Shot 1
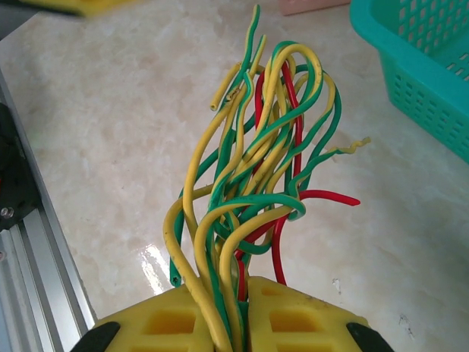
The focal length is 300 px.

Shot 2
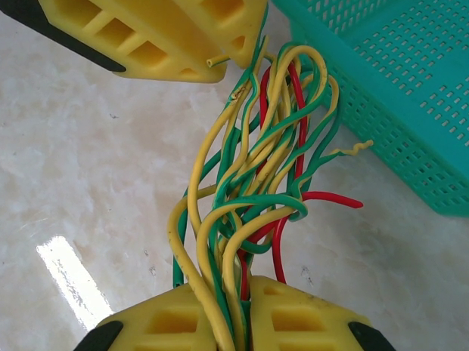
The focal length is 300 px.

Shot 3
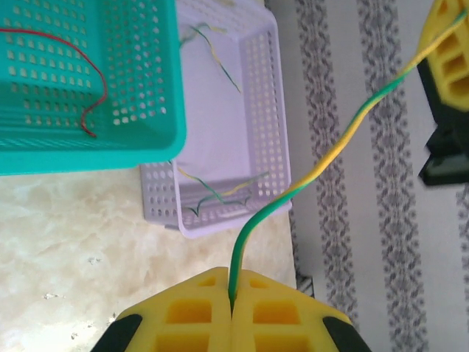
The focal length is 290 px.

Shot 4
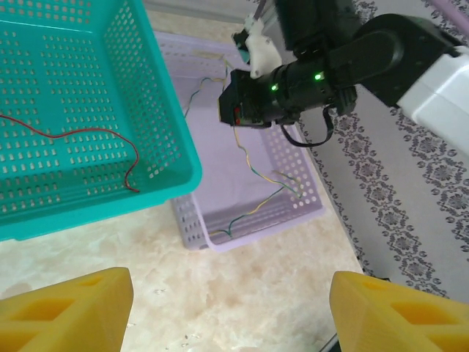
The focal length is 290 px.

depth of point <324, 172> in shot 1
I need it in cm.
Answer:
27.0
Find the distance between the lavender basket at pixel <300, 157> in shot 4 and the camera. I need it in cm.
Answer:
54.1
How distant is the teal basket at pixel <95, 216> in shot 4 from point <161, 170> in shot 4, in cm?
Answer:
13.7
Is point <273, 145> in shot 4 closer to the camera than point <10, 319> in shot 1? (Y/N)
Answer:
N
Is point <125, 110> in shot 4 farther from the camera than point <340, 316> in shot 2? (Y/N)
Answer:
Y
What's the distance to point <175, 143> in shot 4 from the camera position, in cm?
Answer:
37.3
